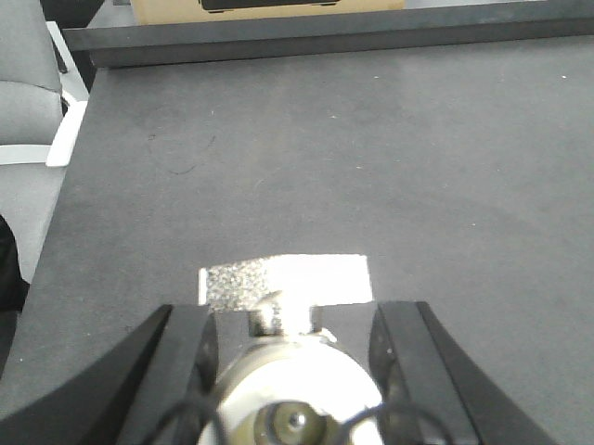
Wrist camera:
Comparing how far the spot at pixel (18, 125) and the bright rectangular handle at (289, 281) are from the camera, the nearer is the bright rectangular handle at (289, 281).
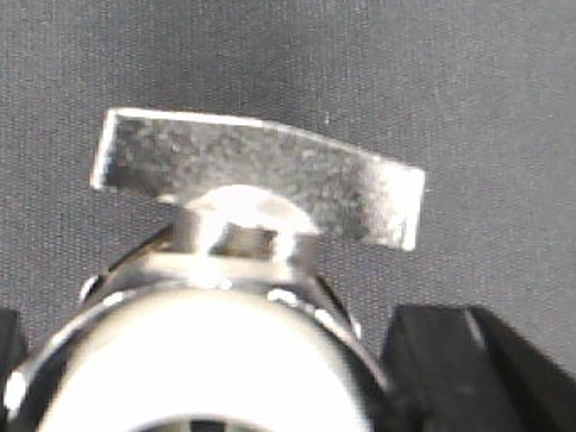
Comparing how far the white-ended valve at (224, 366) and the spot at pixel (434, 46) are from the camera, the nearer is the white-ended valve at (224, 366).
